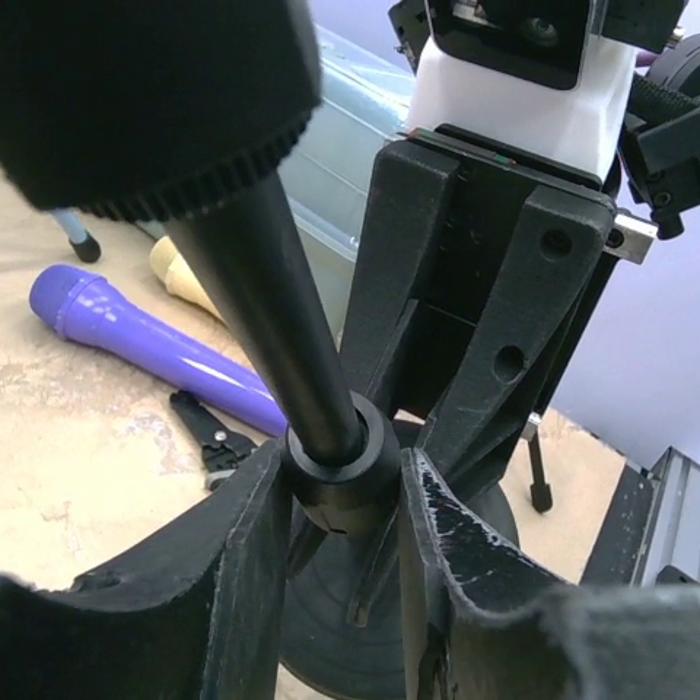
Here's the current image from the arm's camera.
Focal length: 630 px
Prompt: For someone behind the camera facing the same way, is the black round-base pole at (x=239, y=244) on their right-hand side?
Response: no

Prompt: Which way in the image would the purple microphone at (x=80, y=305) need to slide to cover the black round-base pole at (x=239, y=244), right or left?
Response: right

Prompt: Suppose scene points in front of the lens get negative z values. Which object's z is the minimum of the two, the purple microphone at (x=80, y=305) or the black round-base pole at (x=239, y=244)?
Response: the purple microphone

Prompt: First claim: the black round-base pole at (x=239, y=244) is closer to the camera than the purple microphone at (x=80, y=305). Second claim: the purple microphone at (x=80, y=305) is closer to the camera than the black round-base pole at (x=239, y=244). Which should be rejected, the first claim or the second claim?
Response: the second claim

